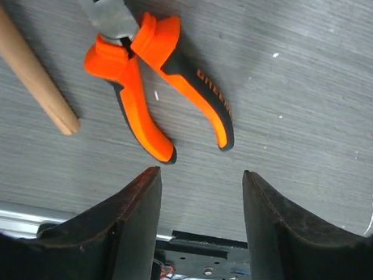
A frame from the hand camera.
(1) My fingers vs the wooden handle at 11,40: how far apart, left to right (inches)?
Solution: left: 3.4 inches
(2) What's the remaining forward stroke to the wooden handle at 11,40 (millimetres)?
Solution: ~44 millimetres
